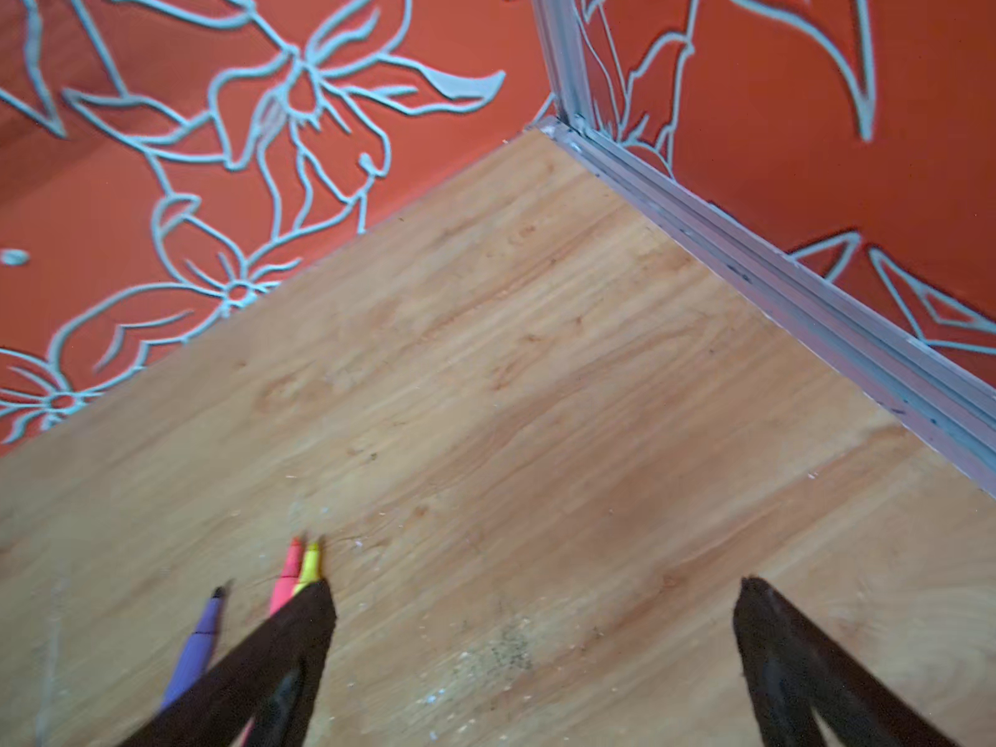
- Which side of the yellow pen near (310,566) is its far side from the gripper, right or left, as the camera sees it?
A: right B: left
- B
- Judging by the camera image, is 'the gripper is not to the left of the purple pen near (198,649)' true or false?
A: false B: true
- B
